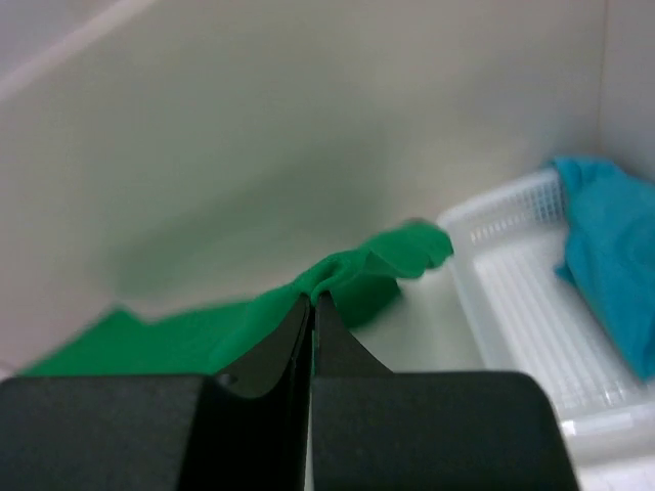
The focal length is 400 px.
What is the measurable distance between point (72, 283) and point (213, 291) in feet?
0.725

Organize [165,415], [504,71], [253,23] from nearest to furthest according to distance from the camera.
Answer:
[165,415] < [253,23] < [504,71]

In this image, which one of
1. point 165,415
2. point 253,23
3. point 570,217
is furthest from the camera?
point 570,217

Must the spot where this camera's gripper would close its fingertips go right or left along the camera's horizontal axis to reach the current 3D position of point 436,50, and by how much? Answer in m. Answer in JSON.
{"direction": "right", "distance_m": 0.125}

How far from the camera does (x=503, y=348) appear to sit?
577 millimetres

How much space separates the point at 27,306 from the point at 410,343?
0.646 m

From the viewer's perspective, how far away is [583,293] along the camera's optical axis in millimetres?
533

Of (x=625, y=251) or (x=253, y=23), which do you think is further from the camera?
(x=625, y=251)

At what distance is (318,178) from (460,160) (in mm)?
200

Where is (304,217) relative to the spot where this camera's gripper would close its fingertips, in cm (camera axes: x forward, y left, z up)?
(45.5, 3.2, 6.7)

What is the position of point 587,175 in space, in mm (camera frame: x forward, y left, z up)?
(562, -365, 104)

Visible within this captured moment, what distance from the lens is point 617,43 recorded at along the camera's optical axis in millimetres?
460

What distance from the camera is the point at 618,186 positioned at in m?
0.539

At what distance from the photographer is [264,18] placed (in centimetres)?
40.6

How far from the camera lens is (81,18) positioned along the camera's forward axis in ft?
1.319

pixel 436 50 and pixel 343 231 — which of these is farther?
pixel 343 231

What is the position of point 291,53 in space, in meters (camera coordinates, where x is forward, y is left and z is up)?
(0.432, 0.041, 0.211)

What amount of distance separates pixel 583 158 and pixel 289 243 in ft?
1.478

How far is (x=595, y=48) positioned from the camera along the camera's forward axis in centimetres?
46.6

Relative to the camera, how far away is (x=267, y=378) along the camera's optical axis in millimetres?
74

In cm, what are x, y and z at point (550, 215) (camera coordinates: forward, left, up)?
(61.9, -34.2, 5.2)

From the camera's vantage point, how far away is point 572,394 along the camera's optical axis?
20.44 inches

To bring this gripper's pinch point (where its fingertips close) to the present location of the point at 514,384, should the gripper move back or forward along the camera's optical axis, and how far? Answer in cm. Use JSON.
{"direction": "back", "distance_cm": 11.6}

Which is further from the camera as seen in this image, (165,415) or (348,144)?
(348,144)

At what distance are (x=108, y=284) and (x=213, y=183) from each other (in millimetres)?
278

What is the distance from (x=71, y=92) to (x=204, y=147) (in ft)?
0.488

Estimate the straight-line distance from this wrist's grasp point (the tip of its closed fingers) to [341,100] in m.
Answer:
0.382
